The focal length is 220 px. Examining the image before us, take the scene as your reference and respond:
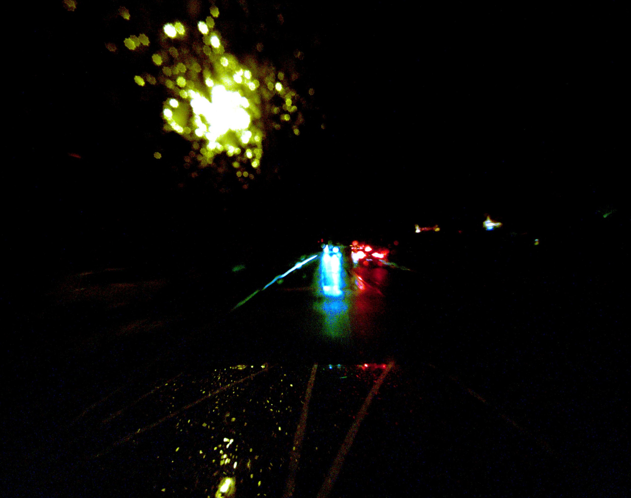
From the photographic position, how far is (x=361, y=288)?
28.2 feet

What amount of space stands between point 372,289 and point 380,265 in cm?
832

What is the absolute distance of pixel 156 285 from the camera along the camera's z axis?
7136mm

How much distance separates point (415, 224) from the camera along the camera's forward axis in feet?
145

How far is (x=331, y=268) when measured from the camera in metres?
15.5

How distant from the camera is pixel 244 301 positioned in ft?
22.4

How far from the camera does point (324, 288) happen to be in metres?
9.25

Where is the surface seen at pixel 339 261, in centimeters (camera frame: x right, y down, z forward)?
(231, 100, 2269)

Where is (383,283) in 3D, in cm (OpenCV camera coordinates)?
(292, 140, 974)

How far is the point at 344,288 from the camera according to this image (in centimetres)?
882

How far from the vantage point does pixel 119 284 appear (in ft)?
19.9

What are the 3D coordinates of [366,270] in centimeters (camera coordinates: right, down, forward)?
(330, 124, 1454)

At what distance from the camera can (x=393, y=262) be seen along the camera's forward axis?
18.6 m

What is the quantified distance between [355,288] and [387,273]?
183 inches
